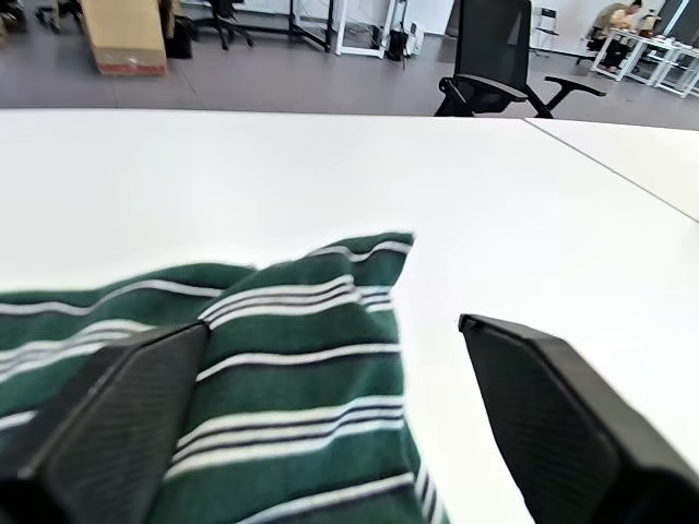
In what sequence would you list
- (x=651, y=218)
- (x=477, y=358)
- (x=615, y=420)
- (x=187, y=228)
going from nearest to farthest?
1. (x=615, y=420)
2. (x=477, y=358)
3. (x=187, y=228)
4. (x=651, y=218)

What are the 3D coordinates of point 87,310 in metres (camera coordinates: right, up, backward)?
(-0.109, -0.010, -0.140)

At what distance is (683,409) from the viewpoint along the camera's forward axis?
172 millimetres

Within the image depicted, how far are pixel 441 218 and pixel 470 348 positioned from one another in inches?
7.10

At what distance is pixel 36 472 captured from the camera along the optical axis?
0.045 m

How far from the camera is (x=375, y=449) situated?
0.112m

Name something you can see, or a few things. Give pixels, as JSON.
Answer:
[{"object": "black office chair", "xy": [492, 49]}]

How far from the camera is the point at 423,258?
0.212 metres

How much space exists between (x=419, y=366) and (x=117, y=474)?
112 mm

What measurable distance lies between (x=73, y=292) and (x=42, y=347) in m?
0.029

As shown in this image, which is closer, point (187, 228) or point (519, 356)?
point (519, 356)

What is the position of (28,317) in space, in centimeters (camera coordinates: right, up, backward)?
(-13.2, -1.3, -13.7)

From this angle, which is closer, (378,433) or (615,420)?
(615,420)

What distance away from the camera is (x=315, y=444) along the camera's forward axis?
10.6 centimetres

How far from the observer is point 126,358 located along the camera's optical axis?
66 mm

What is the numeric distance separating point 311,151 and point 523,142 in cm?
29.2

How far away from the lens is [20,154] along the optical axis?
22.5 centimetres

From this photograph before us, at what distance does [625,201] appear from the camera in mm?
351
